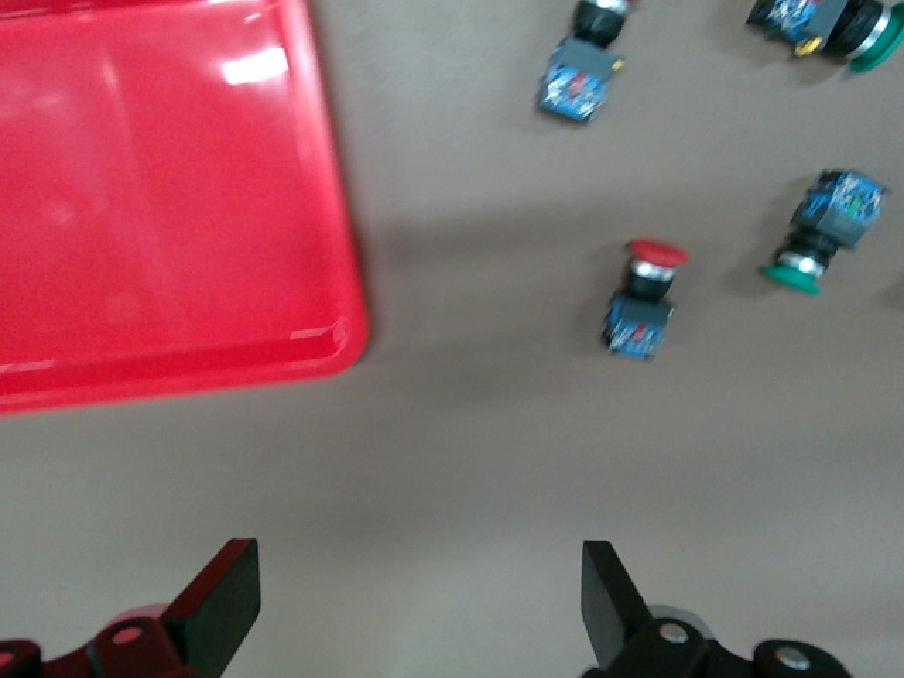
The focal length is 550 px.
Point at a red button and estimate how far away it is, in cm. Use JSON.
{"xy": [664, 254], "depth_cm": 36.1}
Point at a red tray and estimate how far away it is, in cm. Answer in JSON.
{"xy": [177, 253], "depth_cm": 37.3}
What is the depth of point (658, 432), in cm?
43.6
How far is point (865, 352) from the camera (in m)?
0.415
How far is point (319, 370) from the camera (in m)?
0.375
